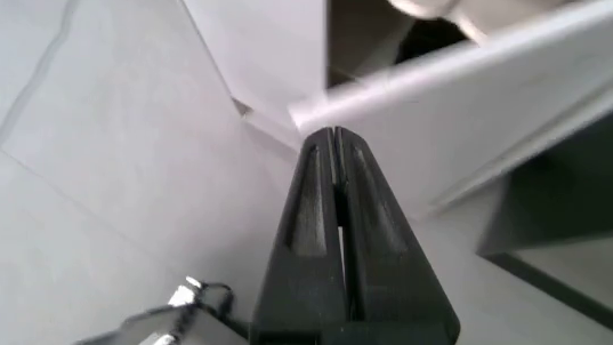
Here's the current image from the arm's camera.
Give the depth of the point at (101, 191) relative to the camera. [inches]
44.3 in
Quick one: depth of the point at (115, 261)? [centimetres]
108.7 cm
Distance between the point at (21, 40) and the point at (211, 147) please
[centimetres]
81.8 cm
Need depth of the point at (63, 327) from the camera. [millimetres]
1074 mm
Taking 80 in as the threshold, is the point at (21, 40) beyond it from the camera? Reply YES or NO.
NO
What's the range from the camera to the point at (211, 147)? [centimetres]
110.3 cm
